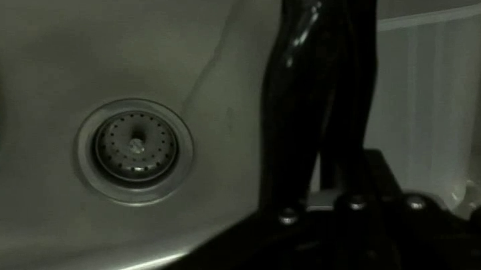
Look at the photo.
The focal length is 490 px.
For the drain near column 136, row 146, the width is 11.0 centimeters.
Relative to the camera, the drain near column 136, row 146 sits at a depth of 49.2 centimeters.
